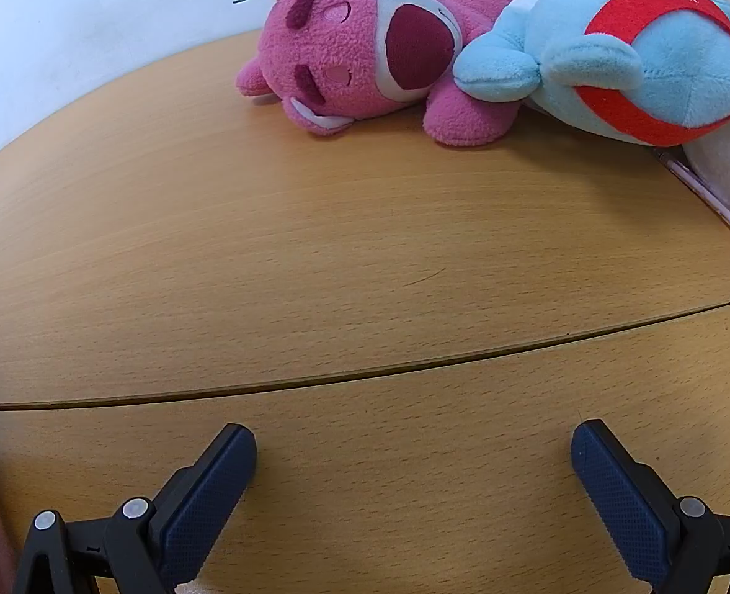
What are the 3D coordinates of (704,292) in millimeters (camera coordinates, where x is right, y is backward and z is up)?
(157, -126, 4)

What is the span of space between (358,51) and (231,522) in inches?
8.66

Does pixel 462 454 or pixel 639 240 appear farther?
pixel 639 240

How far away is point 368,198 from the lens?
0.182 meters

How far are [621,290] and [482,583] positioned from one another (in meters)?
0.124

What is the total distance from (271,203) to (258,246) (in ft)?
0.104

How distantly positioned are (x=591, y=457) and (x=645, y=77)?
0.443 ft

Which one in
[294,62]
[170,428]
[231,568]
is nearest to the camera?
[231,568]

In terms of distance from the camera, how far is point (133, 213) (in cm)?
20.6

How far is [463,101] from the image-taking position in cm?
19.0

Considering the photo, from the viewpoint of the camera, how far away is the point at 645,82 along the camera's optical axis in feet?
0.319

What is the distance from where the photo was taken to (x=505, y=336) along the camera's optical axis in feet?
0.413

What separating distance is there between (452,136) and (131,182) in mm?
226

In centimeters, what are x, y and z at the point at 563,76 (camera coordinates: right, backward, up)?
(7.5, -11.8, 8.9)

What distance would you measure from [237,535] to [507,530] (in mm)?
79

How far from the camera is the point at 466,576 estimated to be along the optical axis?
8.0cm

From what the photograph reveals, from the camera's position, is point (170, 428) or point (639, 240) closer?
point (170, 428)

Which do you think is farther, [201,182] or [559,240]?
[201,182]

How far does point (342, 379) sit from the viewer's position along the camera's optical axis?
0.404 feet

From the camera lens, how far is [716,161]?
140 mm

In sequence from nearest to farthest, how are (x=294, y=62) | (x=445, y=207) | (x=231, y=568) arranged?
(x=231, y=568)
(x=445, y=207)
(x=294, y=62)

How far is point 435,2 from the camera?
0.182m

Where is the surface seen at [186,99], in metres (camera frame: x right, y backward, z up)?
(-0.200, -0.343, 0.213)
